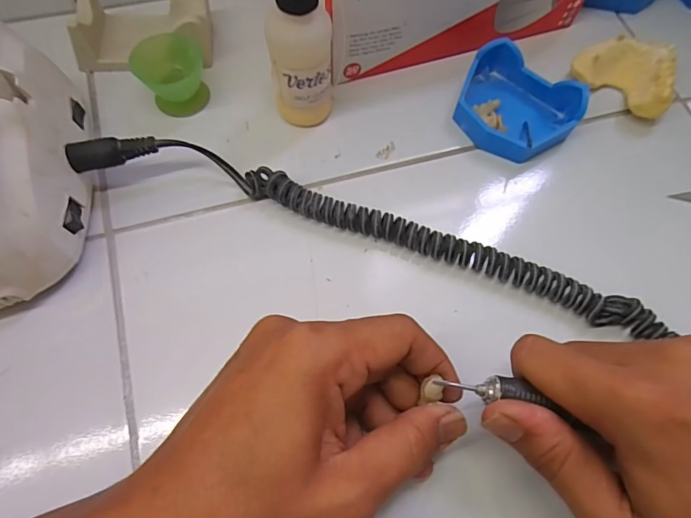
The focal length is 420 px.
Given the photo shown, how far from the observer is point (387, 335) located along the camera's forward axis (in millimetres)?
171

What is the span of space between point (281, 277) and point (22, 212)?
0.416 feet

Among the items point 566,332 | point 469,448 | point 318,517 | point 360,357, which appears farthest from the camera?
point 566,332

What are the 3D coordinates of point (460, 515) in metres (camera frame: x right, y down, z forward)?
(0.055, 0.122, 0.193)

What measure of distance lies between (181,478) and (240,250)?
13.7 centimetres

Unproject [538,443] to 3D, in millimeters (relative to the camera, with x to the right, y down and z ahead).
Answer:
(79, 75, 165)

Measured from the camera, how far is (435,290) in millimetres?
242

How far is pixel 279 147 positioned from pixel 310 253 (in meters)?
0.077

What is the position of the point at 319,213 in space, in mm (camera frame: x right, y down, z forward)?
(-15, -26, 249)

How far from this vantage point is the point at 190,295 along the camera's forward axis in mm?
242

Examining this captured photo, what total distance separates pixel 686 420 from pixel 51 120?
320mm

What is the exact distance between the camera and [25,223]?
20.8cm

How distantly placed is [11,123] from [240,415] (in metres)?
0.183

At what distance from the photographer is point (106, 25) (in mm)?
317

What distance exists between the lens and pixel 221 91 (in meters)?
0.304

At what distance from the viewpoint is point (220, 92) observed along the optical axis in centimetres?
30.5

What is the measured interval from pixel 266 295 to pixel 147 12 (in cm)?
25.8

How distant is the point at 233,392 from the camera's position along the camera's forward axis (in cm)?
15.2

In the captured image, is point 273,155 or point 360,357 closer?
point 360,357

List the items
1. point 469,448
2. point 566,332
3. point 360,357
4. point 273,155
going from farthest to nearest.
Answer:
1. point 273,155
2. point 566,332
3. point 469,448
4. point 360,357

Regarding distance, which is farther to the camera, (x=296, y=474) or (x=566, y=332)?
(x=566, y=332)

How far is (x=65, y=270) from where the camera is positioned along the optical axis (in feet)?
0.762
